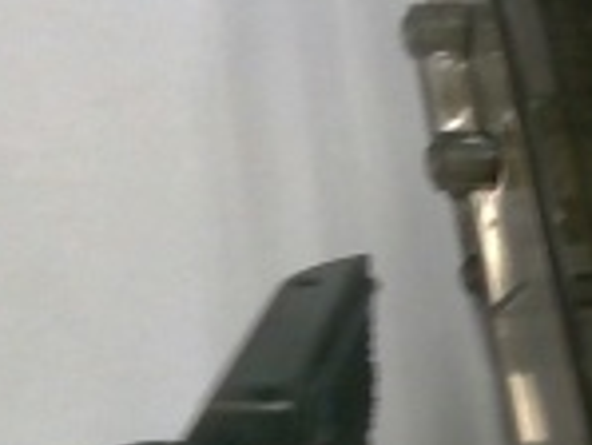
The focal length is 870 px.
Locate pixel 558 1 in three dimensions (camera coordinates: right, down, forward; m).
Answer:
(0.054, -0.046, 0.174)

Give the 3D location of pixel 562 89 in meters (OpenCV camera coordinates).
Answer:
(0.054, -0.027, 0.170)

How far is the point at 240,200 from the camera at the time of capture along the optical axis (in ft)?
0.755

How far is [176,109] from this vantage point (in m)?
0.238

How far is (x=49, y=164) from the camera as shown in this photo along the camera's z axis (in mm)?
229

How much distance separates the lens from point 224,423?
7.3cm

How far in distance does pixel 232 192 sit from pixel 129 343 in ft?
0.152

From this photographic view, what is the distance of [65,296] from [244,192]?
0.163ft

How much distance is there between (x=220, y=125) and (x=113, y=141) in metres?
0.027

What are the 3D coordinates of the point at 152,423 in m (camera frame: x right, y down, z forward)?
(-0.032, 0.047, 0.207)

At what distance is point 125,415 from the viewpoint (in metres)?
0.207

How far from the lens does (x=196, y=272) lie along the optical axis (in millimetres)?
222

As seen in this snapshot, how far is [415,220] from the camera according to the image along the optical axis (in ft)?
0.761

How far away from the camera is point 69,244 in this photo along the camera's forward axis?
22.2cm

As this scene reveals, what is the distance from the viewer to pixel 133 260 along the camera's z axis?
222 mm
